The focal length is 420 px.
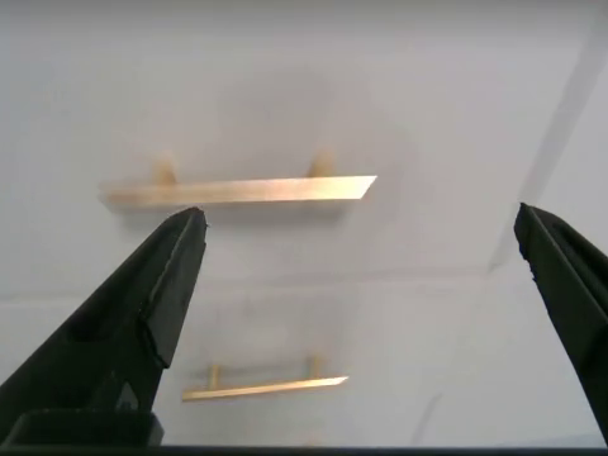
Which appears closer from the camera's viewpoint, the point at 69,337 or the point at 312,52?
the point at 69,337

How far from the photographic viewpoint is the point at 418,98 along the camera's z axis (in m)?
0.23

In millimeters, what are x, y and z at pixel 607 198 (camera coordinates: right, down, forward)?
(235, -23, 302)

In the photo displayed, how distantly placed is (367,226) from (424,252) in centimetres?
5.9

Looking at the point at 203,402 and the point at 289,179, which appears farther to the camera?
the point at 203,402

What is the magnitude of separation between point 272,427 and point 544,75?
451mm

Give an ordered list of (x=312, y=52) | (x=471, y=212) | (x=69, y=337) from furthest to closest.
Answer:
(x=471, y=212) → (x=312, y=52) → (x=69, y=337)

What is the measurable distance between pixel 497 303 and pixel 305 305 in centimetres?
18.1

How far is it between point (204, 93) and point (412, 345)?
30.8cm

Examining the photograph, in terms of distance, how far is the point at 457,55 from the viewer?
0.22 m

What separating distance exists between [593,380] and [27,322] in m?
0.37

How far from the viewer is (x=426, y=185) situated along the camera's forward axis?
279 mm

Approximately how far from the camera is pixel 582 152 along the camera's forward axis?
27.1 cm

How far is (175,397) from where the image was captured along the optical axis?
424 millimetres

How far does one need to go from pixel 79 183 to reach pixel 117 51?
8.8 centimetres

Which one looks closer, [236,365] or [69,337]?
[69,337]

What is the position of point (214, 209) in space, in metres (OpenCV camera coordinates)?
(-0.058, -0.012, 0.278)

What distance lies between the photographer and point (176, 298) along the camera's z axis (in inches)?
4.11

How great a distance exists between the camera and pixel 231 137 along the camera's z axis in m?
0.24

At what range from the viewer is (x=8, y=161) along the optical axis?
243mm

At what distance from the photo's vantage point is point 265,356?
0.39 metres

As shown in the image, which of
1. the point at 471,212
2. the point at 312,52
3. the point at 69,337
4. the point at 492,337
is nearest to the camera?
the point at 69,337

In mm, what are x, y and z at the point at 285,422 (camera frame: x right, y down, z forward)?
(-20, 227, 484)
